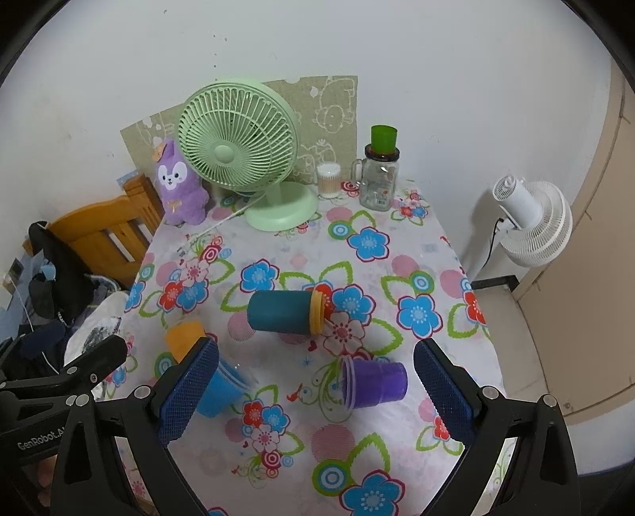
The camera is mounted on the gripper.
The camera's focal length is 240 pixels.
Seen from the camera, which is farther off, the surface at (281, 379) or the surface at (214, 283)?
The surface at (214, 283)
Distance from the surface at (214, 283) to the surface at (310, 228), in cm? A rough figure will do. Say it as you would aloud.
Twenty-three centimetres
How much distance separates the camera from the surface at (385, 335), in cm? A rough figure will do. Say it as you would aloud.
Thirty-six centimetres
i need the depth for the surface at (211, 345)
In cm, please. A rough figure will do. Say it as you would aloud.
Ten centimetres
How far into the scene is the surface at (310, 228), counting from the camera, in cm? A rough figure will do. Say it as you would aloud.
Fifty-one centimetres
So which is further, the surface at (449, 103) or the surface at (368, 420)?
The surface at (449, 103)
